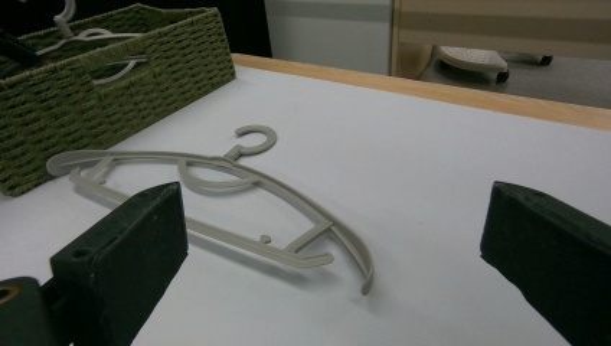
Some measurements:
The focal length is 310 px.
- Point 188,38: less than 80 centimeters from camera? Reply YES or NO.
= YES
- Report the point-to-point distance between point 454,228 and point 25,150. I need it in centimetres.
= 47.1
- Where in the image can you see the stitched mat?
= not found
